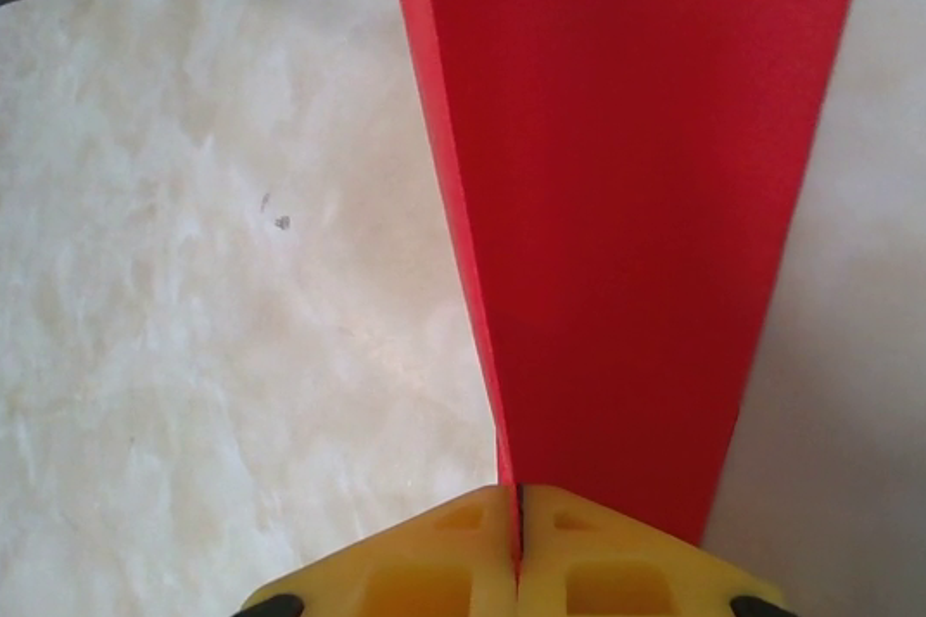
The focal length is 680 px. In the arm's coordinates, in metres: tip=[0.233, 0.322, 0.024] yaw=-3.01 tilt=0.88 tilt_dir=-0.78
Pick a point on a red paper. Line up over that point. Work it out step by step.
Red paper: pixel (626, 7)
Spot straight below the gripper: (576, 509)
Error right in the picture: about 0.016 m
Error up in the picture: about 0.076 m
Picture right, in the arm's axes = (cos(yaw), sin(yaw)) = (cos(-3.01), sin(-3.01)) = (-0.991, -0.131)
Picture up, in the arm's axes = (-sin(yaw), cos(yaw)) = (0.131, -0.991)
Move = error right * picture right + error up * picture up = 0.016 * (-0.991, -0.131) + 0.076 * (0.131, -0.991) = (-0.006, -0.077) m
Goal = tip + move = (0.233, 0.322) + (-0.006, -0.077) = (0.227, 0.245) m
Distance to move = sqrt((-0.006)^2 + (-0.077)^2) = 0.077 m
Lined up to begin with (within 0.02 m)? 0.077 >= 0.02, so no
